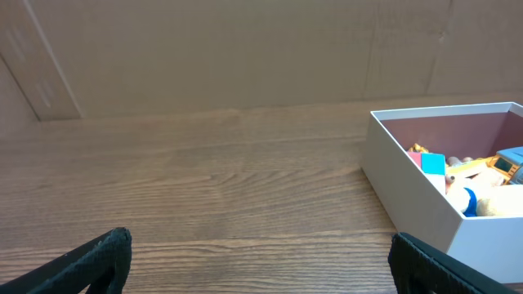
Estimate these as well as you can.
The toy truck near 505,162 — depth?
a. 29 cm
b. 51 cm
c. 10 cm
d. 17 cm
a
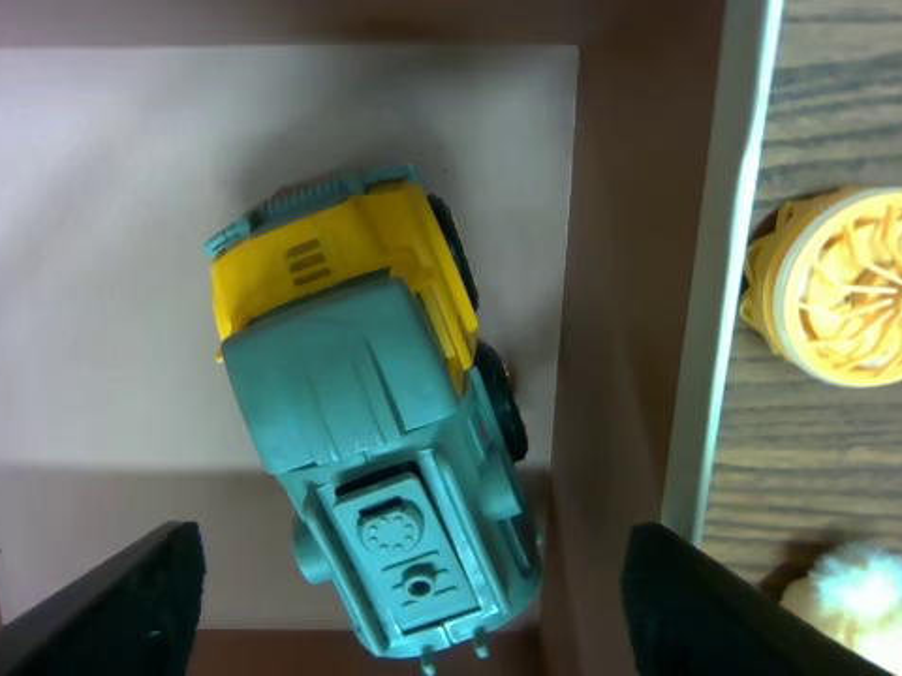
The yellow disc toy near 869,265 — depth?
a. 15 cm
b. 34 cm
a
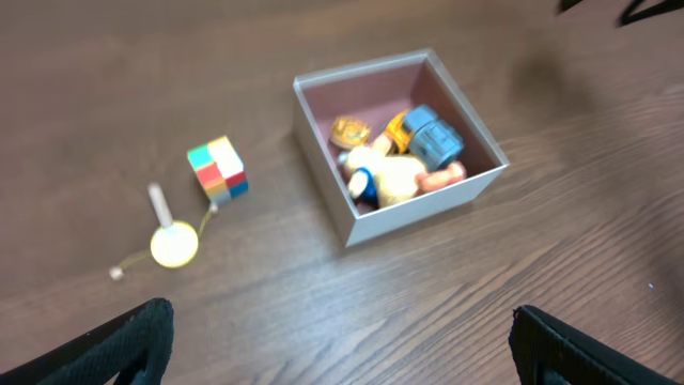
The colour cube near 217,165 — depth?
a. 39 cm
b. 57 cm
a
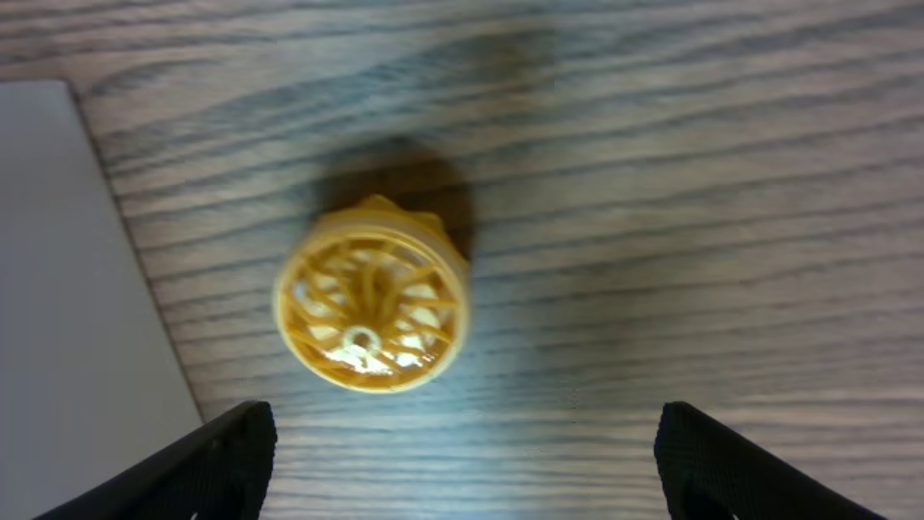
The small gold round toy near 373,315 — depth?
a. 11 cm
b. 7 cm
c. 20 cm
a
